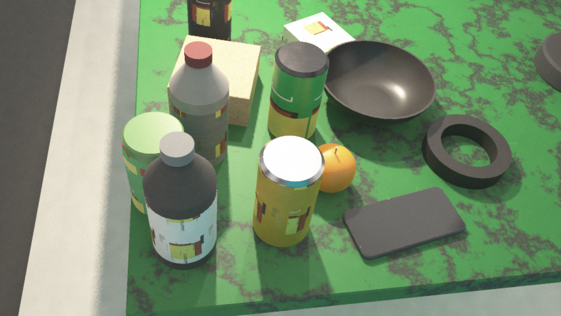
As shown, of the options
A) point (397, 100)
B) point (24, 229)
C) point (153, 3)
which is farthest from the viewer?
point (24, 229)

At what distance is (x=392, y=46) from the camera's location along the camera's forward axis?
0.76 metres

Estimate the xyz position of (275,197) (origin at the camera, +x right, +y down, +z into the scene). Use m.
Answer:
(-0.005, 0.039, 0.501)

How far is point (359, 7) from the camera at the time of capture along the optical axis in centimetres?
90.2

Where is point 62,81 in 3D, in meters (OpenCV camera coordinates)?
(-0.699, -0.246, 1.623)

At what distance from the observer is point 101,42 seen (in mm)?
1761

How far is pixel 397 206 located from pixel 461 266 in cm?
9.9

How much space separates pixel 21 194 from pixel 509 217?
1.06 m

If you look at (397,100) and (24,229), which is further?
(24,229)

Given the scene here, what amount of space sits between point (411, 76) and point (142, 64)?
39.7 centimetres

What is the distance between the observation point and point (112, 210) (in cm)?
133.4

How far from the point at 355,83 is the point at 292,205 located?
316 mm

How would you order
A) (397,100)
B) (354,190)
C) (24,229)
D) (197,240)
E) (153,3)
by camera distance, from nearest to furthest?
(197,240) → (354,190) → (397,100) → (153,3) → (24,229)

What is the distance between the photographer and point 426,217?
0.61 m

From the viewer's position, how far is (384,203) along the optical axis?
24.32 inches

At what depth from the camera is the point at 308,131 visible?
2.186 feet

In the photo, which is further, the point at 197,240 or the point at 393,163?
the point at 393,163

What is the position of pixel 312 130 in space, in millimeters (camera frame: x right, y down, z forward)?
(42, -36, 673)

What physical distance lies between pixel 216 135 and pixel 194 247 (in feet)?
0.48

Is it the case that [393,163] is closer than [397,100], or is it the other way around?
[393,163]

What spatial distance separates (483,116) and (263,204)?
404 mm

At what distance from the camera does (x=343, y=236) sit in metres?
0.59

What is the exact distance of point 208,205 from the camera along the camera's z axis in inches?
18.74
